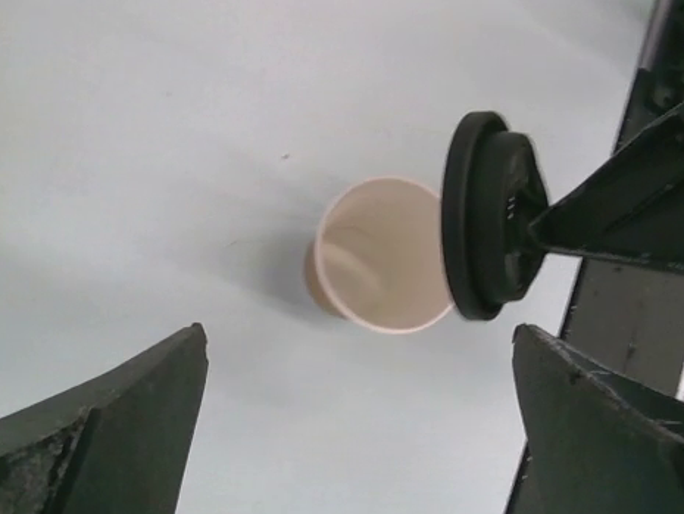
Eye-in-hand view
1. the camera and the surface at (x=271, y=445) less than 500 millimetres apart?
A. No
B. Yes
B. Yes
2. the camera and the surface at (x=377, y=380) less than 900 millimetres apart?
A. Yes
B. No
A. Yes
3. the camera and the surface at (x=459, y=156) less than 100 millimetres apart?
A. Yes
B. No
B. No
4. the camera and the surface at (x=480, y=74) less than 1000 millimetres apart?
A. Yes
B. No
A. Yes
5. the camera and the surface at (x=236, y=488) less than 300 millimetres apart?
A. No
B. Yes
A. No
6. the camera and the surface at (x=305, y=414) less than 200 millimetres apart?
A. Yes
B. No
B. No
